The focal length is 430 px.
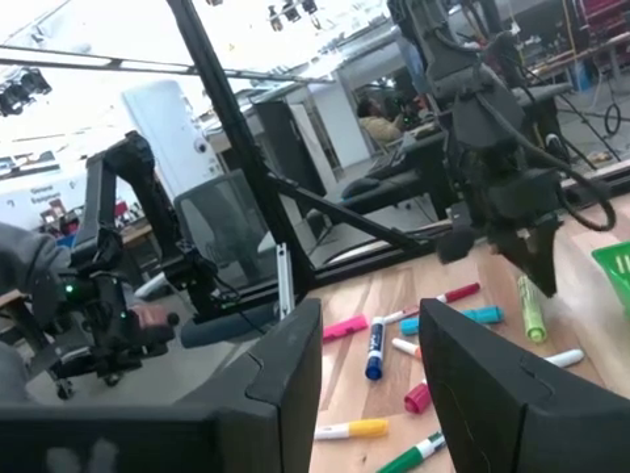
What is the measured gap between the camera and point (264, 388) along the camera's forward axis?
0.205 ft

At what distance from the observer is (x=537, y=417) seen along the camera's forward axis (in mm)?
54

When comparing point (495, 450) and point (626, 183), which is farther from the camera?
point (626, 183)

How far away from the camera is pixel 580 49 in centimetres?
410.1

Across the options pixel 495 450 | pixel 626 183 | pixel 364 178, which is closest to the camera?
pixel 495 450

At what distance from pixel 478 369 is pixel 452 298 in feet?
1.653

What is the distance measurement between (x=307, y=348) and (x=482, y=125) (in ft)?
1.225

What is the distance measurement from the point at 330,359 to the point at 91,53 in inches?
154.68

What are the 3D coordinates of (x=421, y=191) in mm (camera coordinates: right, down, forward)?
(301, -127, 1195)

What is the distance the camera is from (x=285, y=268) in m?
0.794

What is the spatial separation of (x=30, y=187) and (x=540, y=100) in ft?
14.474

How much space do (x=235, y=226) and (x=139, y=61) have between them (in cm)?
222.7

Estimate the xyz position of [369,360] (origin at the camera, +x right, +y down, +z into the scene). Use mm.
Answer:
(60, 137, 468)

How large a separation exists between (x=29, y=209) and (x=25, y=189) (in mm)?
184

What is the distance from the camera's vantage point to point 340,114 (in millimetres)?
4364

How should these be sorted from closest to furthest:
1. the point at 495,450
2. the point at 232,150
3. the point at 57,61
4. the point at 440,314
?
the point at 495,450 → the point at 440,314 → the point at 232,150 → the point at 57,61

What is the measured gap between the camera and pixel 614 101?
376.4 centimetres

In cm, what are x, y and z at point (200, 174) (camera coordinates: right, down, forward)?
(-102.9, -55.8, 387.8)

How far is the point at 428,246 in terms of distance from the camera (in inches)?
29.33

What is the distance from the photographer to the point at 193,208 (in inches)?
97.55

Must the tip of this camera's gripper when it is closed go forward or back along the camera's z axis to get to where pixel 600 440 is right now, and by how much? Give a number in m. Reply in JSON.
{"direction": "back", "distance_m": 0.066}

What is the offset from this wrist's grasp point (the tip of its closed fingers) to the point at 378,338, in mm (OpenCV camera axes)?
(62, 103, 403)

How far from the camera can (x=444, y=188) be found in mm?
1161

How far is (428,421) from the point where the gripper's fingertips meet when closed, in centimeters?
30.3

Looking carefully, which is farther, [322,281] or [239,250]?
[239,250]

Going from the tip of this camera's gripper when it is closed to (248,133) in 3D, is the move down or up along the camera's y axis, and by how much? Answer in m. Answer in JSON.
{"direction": "up", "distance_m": 0.204}

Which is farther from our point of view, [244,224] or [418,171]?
[244,224]
